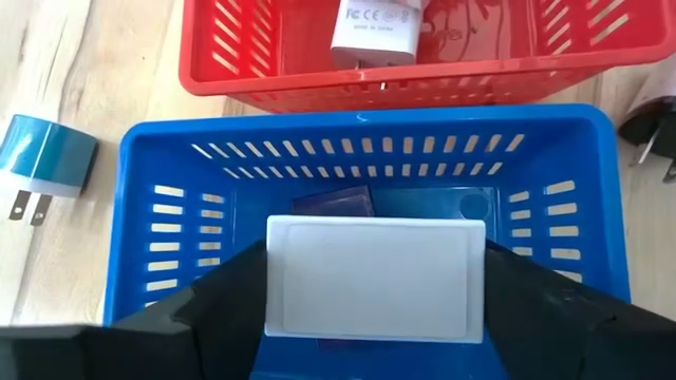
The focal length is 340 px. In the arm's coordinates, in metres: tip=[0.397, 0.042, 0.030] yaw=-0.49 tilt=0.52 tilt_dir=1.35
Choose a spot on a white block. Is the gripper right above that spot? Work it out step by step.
White block: at (372, 277)
Spot straight below the gripper: (372, 252)
Offset right in the picture ≈ 0.001 m
Offset up in the picture ≈ -0.005 m
Picture right, in the arm's axes = (cos(yaw), sin(yaw)) = (cos(-0.49), sin(-0.49)) = (0.882, -0.471)
Picture up, in the arm's axes = (-sin(yaw), cos(yaw)) = (0.471, 0.882)
Move = offset right · picture right + offset up · picture up = 0.001 · (0.882, -0.471) + (-0.005) · (0.471, 0.882) = (-0.001, -0.005) m
New position = tip + move = (0.397, 0.042) + (-0.001, -0.005) = (0.396, 0.037) m
Distance to move = √((-0.001)² + (-0.005)²) = 0.005 m
Lined up (within 0.02 m)? 0.005 < 0.02, so yes
